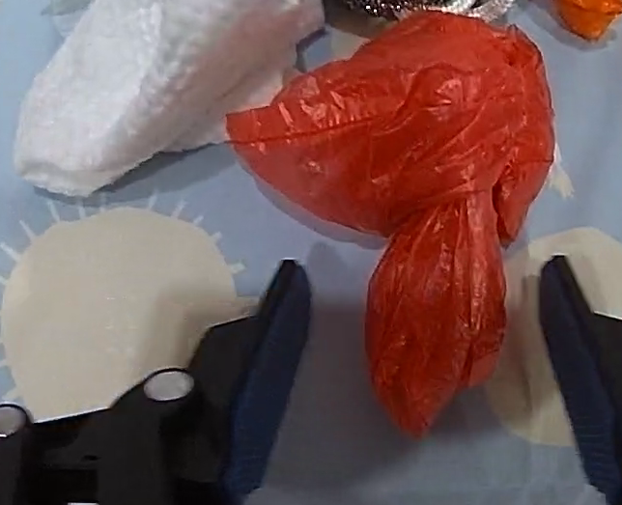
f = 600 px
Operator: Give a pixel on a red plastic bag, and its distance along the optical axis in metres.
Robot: (420, 164), 0.106 m
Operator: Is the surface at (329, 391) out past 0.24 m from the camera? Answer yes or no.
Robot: no
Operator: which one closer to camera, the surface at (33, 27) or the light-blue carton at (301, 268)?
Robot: no light-blue carton in this image
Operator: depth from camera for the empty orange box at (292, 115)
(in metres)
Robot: not visible
